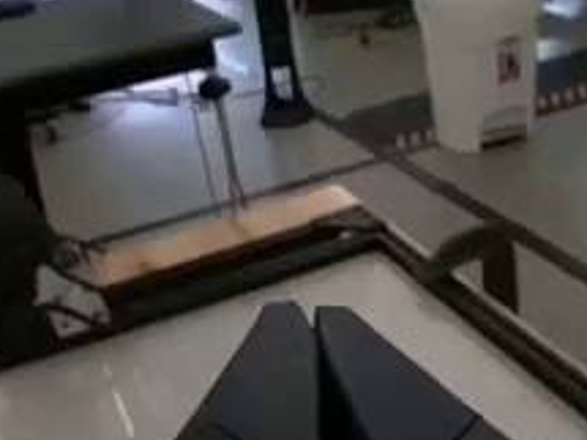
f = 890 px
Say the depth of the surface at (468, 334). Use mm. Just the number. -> 752
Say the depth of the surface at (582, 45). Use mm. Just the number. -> 4083
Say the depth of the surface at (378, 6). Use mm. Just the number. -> 5152
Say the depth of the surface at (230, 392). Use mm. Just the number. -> 80
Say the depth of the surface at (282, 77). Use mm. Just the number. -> 3919
